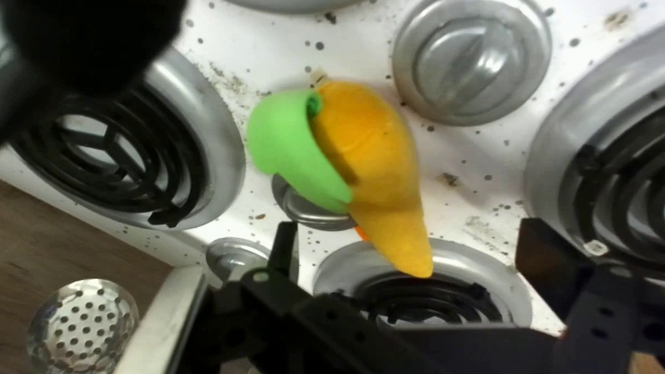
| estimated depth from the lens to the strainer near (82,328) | 0.19 meters |
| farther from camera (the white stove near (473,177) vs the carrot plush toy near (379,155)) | The white stove |
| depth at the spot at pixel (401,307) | 0.23 meters |
